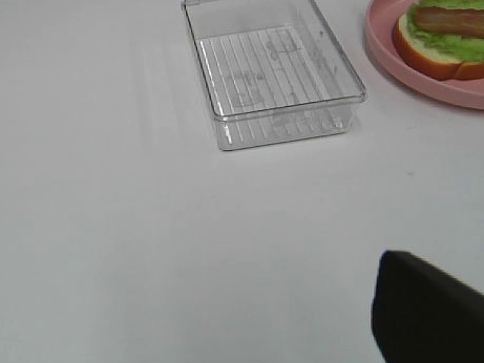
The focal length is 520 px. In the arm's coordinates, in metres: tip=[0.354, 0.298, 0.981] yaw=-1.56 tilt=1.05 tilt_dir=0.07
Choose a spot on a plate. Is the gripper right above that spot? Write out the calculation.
Plate: at (478, 93)
Where the gripper would land: below the image
Offset right in the image ≈ 0.258 m
Offset up in the image ≈ 0.283 m
Image right, in the arm's axes = (cos(yaw), sin(yaw)) = (cos(-1.56), sin(-1.56)) = (0.011, -1.000)
Image up, in the arm's axes = (-sin(yaw), cos(yaw)) = (1.000, 0.011)
Move = offset right · image right + offset up · image up = 0.258 · (0.011, -1.000) + 0.283 · (1.000, 0.011) = (0.286, -0.255) m
Target = tip + move = (0.354, 0.298) + (0.286, -0.255) = (0.640, 0.043) m
Distance to move = √(0.286² + (-0.255)²) = 0.383 m
Lined up (within 0.02 m)? 0.383 ≥ 0.02, so no
